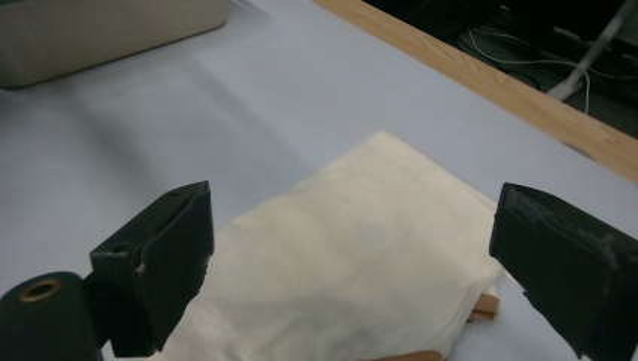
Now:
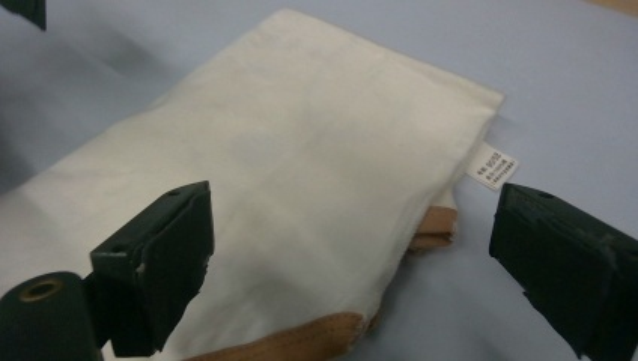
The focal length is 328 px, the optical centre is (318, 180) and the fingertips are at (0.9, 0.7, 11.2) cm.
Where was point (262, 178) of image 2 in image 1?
[373, 254]
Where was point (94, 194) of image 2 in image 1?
[261, 245]
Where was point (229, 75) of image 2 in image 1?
[348, 176]
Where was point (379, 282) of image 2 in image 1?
[452, 335]
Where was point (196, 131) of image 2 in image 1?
[328, 213]
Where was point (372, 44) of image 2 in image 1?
[445, 171]
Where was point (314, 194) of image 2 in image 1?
[408, 271]
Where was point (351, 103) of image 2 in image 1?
[430, 211]
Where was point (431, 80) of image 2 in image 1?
[484, 206]
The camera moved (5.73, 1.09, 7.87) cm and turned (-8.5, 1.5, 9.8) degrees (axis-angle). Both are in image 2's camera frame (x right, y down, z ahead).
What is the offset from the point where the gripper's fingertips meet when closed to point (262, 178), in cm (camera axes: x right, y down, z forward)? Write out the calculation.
Match in image 1: (373, 254)
Lens distortion: small
Without the rotation = (373, 254) rotated by (8.5, -1.5, -9.8) degrees = (371, 195)
Parallax in x = 371 − 262 = 109 px
Pixels from centre = 371 − 318 = 53 px
Depth = (focal length × move right − pixels from centre × move ahead) ÷ parallax = (328 × 5.73 − 53 × 7.87) ÷ 109 = (1879.44 − 417.11) ÷ 109 = 1462.33 ÷ 109 = 13.4 cm
Right of the camera = (x − centre x) × depth ÷ focal length = (262 − 318) × 13.4 ÷ 328 = -2.3 cm
Down from the camera = (y − centre y) × depth ÷ focal length = (178 − 180) × 13.4 ÷ 328 = -0.1 cm
From the fingertips = (right, down, depth) − fingertips = (-2.3, -0.1, 13.4) − (0.9, 0.7, 11.2) = (-3.2, -0.8, 2.2) cm
Between the fingers? no
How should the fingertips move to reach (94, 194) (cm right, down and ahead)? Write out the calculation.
Match in image 1: (261, 245)
Lens distortion: small
Without the rotation = (261, 245) rotated by (8.5, -1.5, -9.8) degrees = (261, 205)
Parallax in x = 261 − 94 = 167 px
Pixels from centre = 261 − 318 = -57 px
Depth = (focal length × move right − pixels from centre × move ahead) ÷ parallax = (328 × 5.73 − (-57) × 7.87) ÷ 167 = (1879.44 − (-448.59)) ÷ 167 = 2328.03 ÷ 167 = 13.9 cm
Right of the camera = (x − centre x) × depth ÷ focal length = (94 − 318) × 13.9 ÷ 328 = -9.5 cm
Down from the camera = (y − centre y) × depth ÷ focal length = (194 − 180) × 13.9 ÷ 328 = 0.6 cm
From the fingertips = (right, down, depth) − fingertips = (-9.5, 0.6, 13.9) − (0.9, 0.7, 11.2) = (-10.4, -0.1, 2.7) cm
Between the fingers? no
